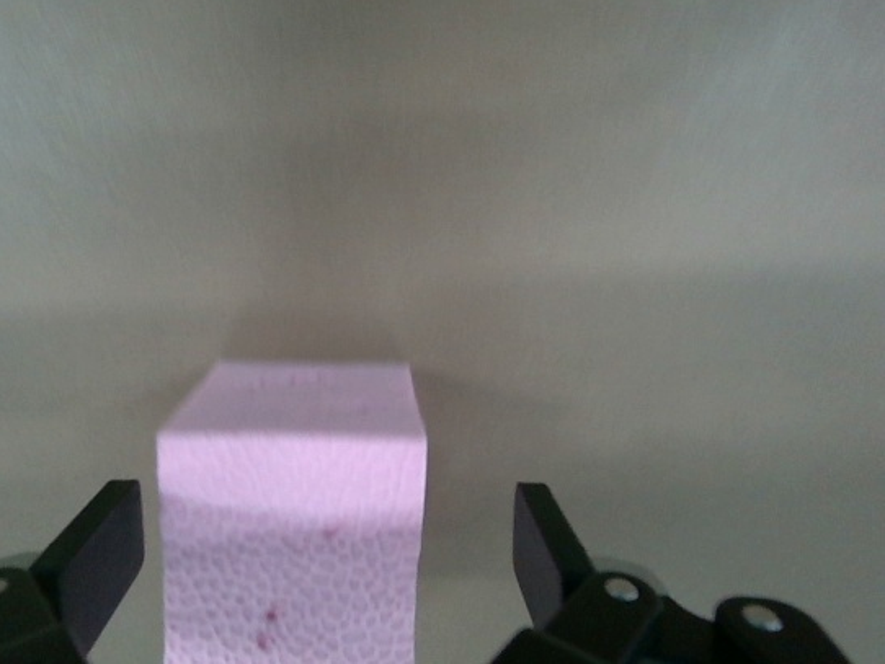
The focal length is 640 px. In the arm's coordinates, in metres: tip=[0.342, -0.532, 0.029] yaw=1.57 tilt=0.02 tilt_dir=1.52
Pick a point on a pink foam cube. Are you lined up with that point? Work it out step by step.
Pink foam cube: pixel (293, 526)
Where the gripper would land: (327, 518)
Offset right in the image: about -0.006 m
Offset up in the image: about 0.012 m
Image right, in the arm's axes = (cos(yaw), sin(yaw)) = (cos(1.57), sin(1.57)) = (0.001, 1.000)
Image up, in the arm's axes = (-sin(yaw), cos(yaw)) = (-1.000, 0.001)
Move = offset right * image right + offset up * image up = -0.006 * (0.001, 1.000) + 0.012 * (-1.000, 0.001) = (-0.012, -0.006) m
Goal = tip + move = (0.342, -0.532) + (-0.012, -0.006) = (0.330, -0.538) m
Distance to move = sqrt((-0.012)^2 + (-0.006)^2) = 0.013 m
Lined up (within 0.02 m)? 0.013 < 0.02, so yes
